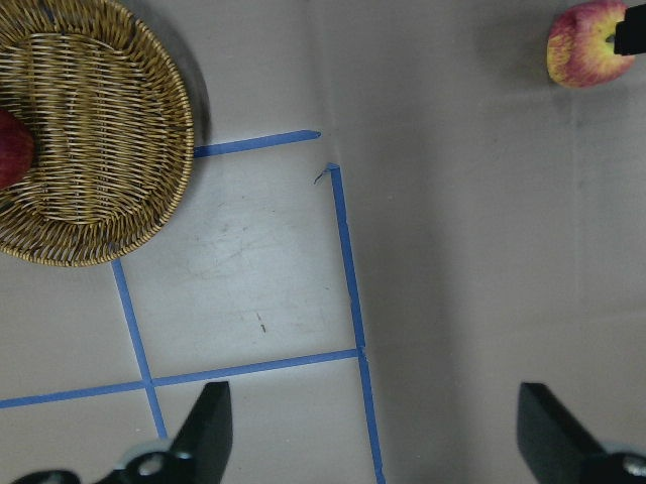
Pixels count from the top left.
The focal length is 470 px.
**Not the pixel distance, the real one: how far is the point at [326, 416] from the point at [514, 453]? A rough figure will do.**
About 0.22 metres, straight-line.

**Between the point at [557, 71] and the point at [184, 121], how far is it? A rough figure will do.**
I'd say 0.33 metres.

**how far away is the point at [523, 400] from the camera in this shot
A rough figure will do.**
Around 0.14 metres.

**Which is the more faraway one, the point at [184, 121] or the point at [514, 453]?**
My answer is the point at [514, 453].

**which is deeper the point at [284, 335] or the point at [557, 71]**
Looks like the point at [284, 335].

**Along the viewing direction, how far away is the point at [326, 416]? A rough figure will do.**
The camera is 0.52 metres from the point at [326, 416].

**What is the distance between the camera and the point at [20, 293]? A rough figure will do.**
Estimated at 0.48 metres.

